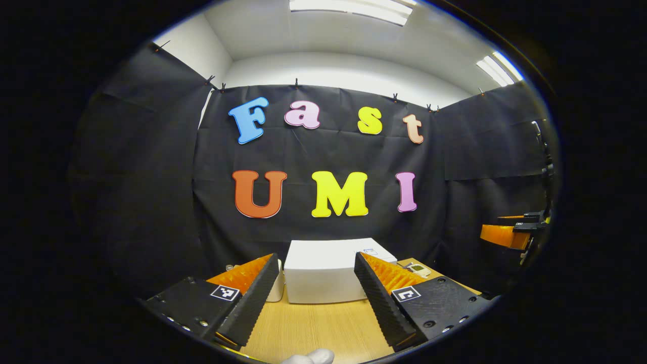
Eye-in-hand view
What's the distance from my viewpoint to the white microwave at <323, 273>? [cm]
42.9cm
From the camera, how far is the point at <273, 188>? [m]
0.842m
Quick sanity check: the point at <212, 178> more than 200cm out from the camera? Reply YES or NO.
NO
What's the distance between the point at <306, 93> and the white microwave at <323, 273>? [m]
1.137m
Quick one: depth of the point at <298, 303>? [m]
0.431m
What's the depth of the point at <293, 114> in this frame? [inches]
35.7in
